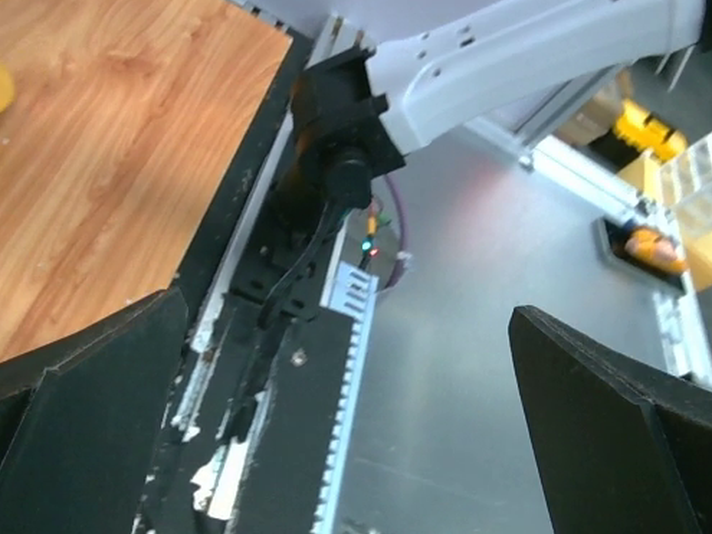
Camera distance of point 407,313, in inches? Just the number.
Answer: 19
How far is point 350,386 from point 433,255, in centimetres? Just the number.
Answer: 17
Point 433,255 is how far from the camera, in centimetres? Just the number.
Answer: 55
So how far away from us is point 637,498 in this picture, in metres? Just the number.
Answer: 0.09
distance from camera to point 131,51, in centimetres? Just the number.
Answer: 48
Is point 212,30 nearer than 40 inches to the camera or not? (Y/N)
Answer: Y
